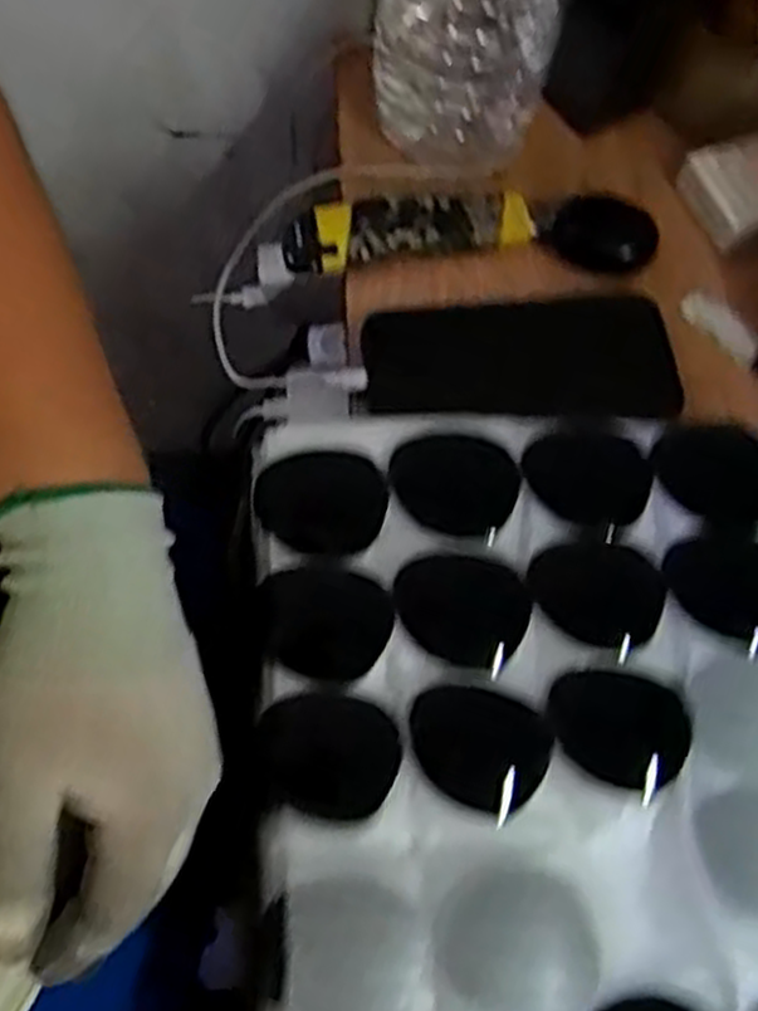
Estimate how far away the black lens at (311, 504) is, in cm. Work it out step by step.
Endpoints: (251, 501), (388, 501)
Actual size ≈ 5.7 cm
Apparent size = 388 − 251 = 137 px
Focal length ≈ 970 px
Distance from the camera = focal length × actual size / apparent size = 970 × 5.7 / 137 = 40.4 cm
